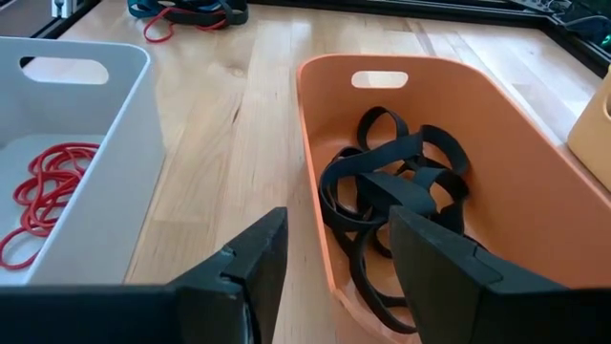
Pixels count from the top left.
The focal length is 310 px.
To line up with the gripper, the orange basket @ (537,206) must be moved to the left in this image.
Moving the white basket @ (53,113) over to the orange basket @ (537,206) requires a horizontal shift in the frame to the right.
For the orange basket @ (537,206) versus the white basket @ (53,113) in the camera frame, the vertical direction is down.
